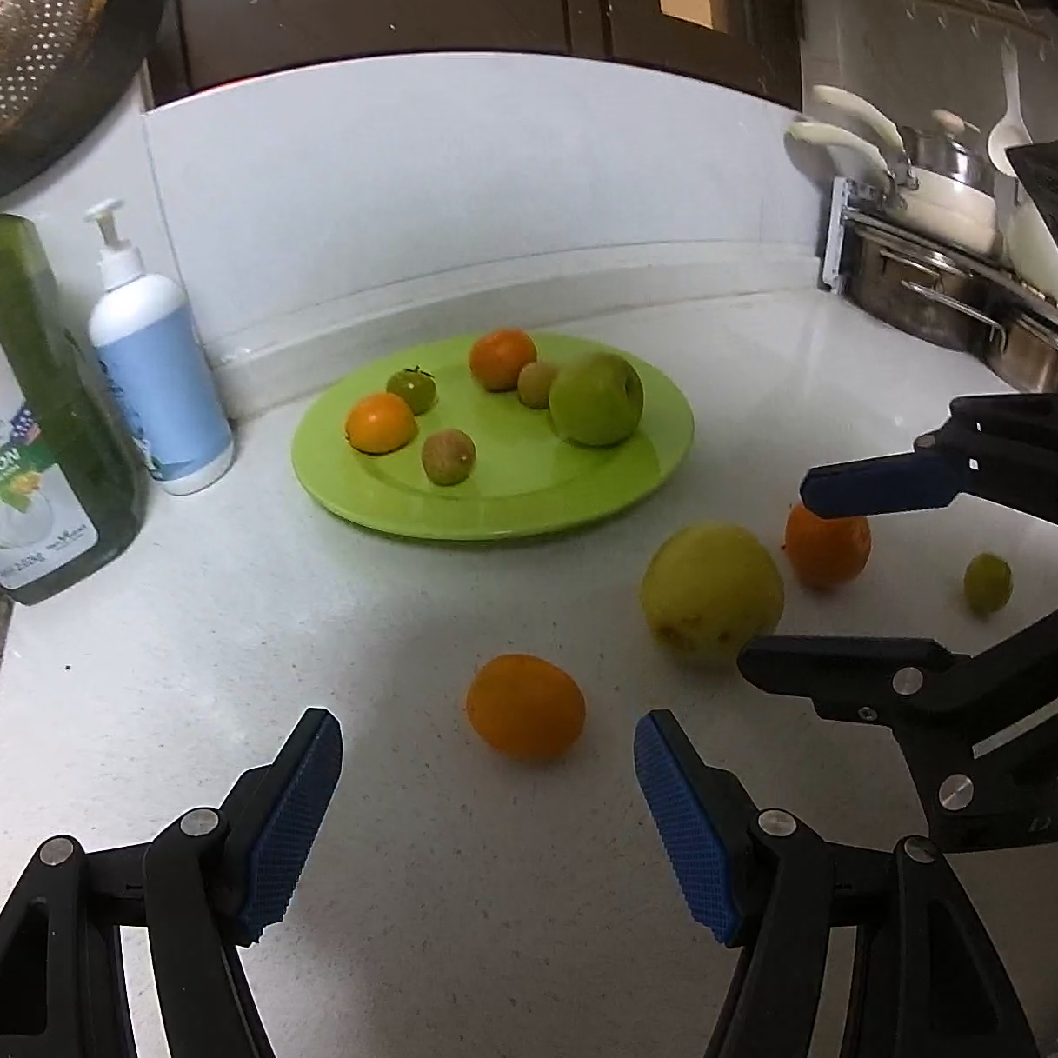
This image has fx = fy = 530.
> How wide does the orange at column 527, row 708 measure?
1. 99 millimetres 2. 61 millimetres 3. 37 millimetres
3.
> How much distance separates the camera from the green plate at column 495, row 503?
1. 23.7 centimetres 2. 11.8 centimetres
1.
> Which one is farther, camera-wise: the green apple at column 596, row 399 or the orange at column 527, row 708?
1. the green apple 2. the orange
1.
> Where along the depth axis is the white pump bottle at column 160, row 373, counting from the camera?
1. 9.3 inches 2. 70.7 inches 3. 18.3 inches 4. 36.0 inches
1.
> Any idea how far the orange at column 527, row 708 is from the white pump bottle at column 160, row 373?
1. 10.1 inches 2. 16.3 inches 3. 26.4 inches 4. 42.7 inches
1.
